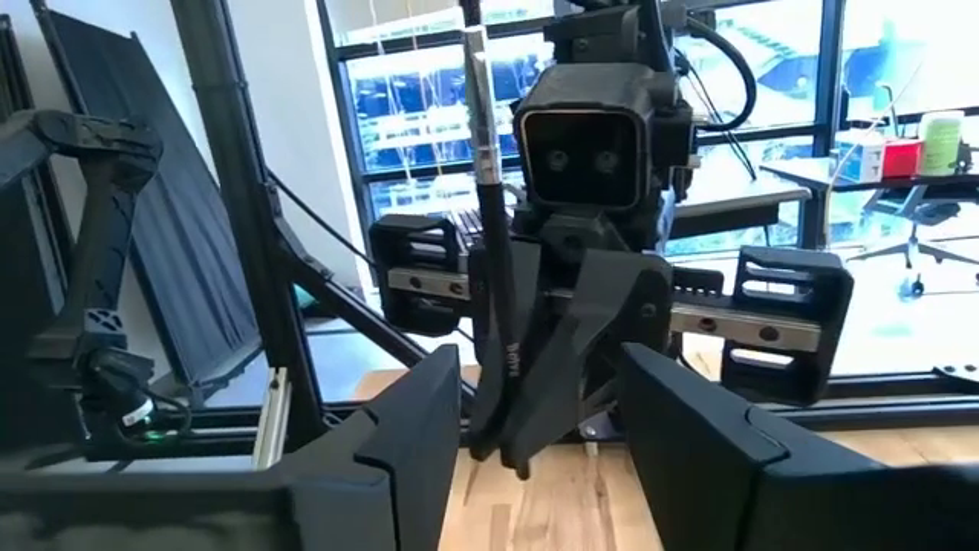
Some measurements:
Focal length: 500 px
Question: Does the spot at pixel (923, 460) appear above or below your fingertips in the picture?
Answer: Below

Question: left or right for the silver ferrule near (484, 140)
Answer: Left

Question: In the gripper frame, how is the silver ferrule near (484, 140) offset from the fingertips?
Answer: 1.4 cm left; 4.5 cm up; 1.3 cm forward

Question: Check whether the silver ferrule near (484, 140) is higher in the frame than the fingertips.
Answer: Yes

